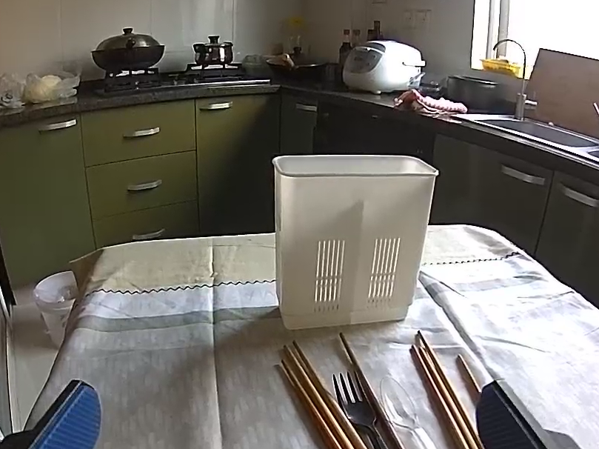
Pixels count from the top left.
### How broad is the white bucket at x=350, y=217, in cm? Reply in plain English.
To fit around the white bucket at x=350, y=217, the fingers should spread 13.8 cm.

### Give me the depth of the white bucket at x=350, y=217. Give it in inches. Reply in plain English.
Along the camera's viewing axis, the white bucket at x=350, y=217 is 15.4 in out.

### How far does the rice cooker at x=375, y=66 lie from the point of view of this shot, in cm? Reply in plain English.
The estimated depth of the rice cooker at x=375, y=66 from the camera is 160.0 cm.

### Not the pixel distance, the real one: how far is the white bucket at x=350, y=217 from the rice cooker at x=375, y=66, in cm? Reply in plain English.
The 3D distance between the white bucket at x=350, y=217 and the rice cooker at x=375, y=66 comes to 142.1 cm.

